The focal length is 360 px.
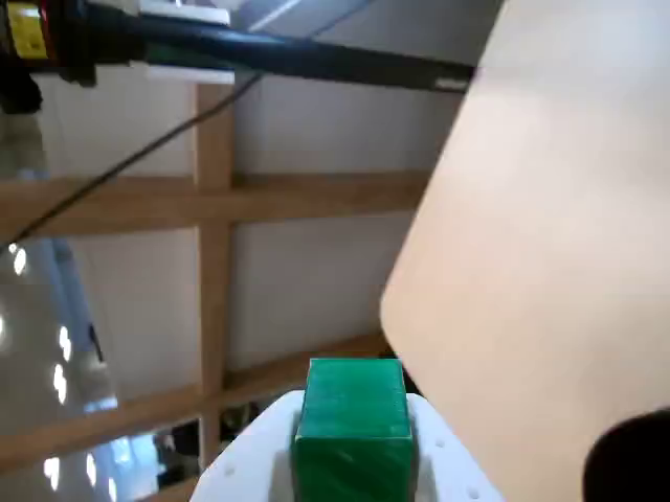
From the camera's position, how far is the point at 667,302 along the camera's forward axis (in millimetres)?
207
